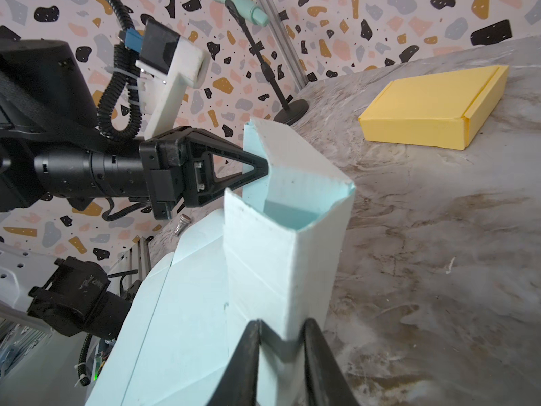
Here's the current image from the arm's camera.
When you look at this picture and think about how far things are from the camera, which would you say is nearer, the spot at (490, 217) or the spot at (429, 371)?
The spot at (429, 371) is nearer.

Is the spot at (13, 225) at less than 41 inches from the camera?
yes

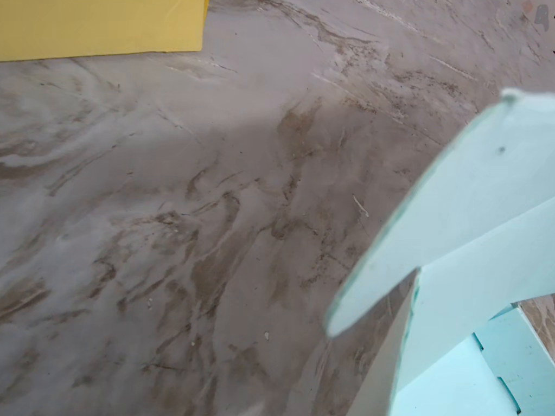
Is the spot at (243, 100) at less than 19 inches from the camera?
yes

